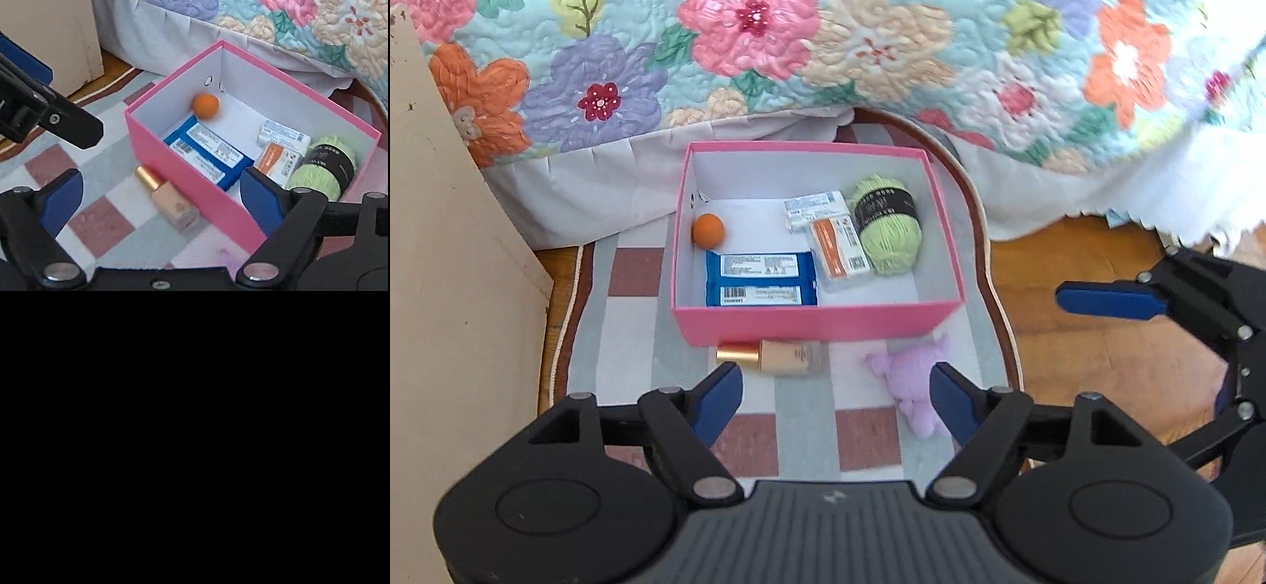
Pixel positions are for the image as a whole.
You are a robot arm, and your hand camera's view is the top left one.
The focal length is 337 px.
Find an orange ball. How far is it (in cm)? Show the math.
Position in the image: (206, 105)
Endpoints: (191, 107), (220, 107)
Apparent size = 220 − 191 = 29 px
Actual size ≈ 4.5 cm
Depth = focal length × actual size / apparent size = 337 × 4.5 / 29 = 52.3 cm
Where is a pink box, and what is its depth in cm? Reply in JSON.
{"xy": [184, 168], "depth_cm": 37.9}
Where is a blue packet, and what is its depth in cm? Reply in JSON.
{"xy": [206, 150], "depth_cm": 48.0}
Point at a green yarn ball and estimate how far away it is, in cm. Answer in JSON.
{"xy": [322, 170], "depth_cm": 38.0}
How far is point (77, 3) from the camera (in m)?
0.511
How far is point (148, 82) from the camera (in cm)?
61.6
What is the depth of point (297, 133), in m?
0.483
